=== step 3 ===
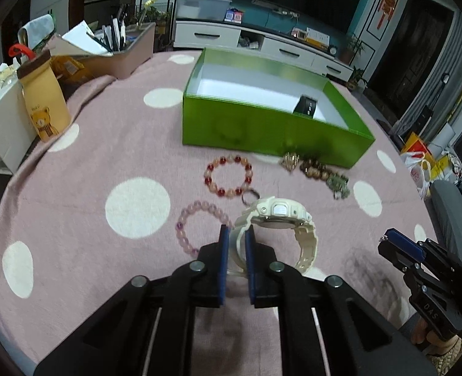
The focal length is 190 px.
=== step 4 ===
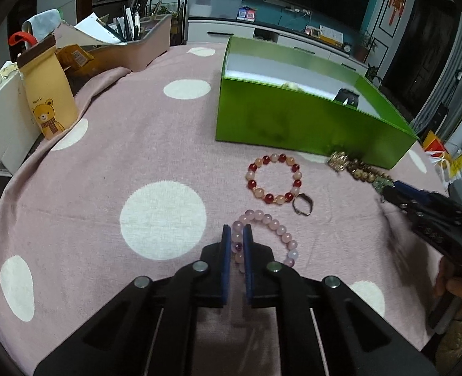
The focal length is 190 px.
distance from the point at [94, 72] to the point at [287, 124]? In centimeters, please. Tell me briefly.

approx 35.8 cm

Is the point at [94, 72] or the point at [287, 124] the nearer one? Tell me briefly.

The point at [287, 124].

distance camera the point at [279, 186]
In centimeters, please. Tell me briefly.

17.5 cm.

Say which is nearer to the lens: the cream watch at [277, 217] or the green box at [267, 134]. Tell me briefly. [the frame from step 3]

The cream watch, I think.

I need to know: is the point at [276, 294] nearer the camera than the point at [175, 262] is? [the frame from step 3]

Yes.

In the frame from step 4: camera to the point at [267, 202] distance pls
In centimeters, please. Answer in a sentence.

I'd estimate 16.3 cm.

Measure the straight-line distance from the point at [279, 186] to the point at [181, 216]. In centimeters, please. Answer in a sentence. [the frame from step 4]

I'd say 9.4 cm.

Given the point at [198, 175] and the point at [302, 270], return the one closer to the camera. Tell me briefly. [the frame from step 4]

The point at [302, 270], it seems.

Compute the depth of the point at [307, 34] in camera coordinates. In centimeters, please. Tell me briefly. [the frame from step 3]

Approximately 148.9 cm.

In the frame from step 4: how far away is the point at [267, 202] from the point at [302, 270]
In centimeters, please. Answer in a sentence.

It's about 6.6 cm.

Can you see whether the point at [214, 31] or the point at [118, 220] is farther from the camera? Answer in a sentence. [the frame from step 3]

The farther one is the point at [214, 31].

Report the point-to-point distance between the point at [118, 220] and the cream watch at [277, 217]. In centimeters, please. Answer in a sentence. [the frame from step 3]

That's roughly 15.1 cm.

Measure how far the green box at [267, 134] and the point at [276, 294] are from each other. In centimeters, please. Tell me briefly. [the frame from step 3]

19.0 cm or so.

